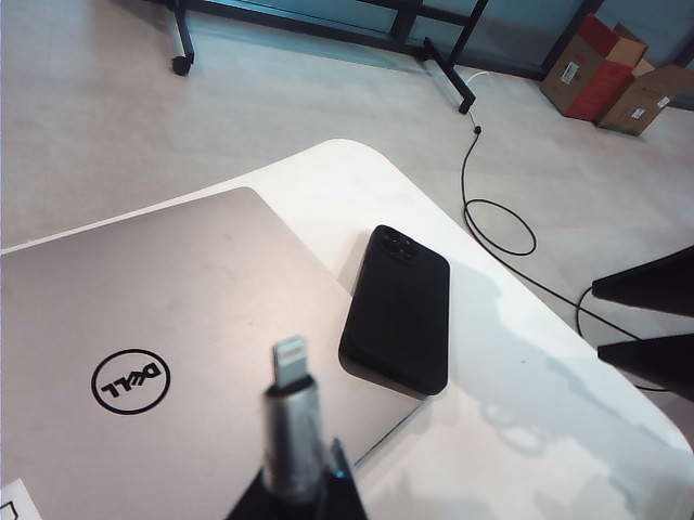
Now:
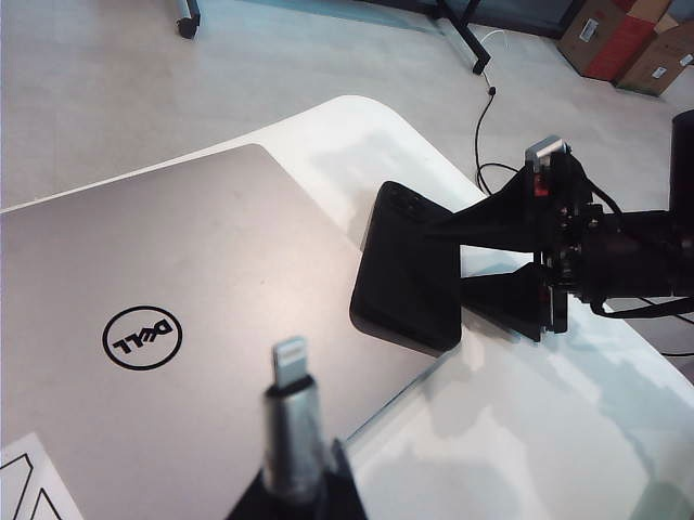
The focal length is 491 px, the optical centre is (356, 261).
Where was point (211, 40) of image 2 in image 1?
[205, 78]
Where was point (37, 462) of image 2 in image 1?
[22, 509]
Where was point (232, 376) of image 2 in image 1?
[219, 421]
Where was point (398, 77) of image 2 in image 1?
[387, 115]
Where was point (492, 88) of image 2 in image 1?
[478, 127]
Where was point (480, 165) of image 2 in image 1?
[467, 201]
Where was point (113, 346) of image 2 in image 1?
[101, 390]
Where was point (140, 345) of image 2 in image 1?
[128, 388]
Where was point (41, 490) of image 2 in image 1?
out of view
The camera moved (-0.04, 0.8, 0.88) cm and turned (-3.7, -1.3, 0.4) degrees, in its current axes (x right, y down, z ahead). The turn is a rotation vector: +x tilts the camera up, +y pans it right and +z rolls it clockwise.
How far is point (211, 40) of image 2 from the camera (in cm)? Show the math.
In image 1: (205, 78)
Lens distortion: small
Corrected for the turn = (205, 78) rotated by (3.7, 1.3, -0.4) degrees = (212, 43)
Disparity in y = 43 - 40 = 3 px, too small to triangulate
Estimated depth ≈ 173.9 cm
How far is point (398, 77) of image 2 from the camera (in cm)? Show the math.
In image 1: (387, 115)
Lens distortion: small
Corrected for the turn = (387, 115) rotated by (3.7, 1.3, -0.4) degrees = (398, 79)
Disparity in y = 79 - 77 = 2 px, too small to triangulate
Estimated depth ≈ 201.7 cm
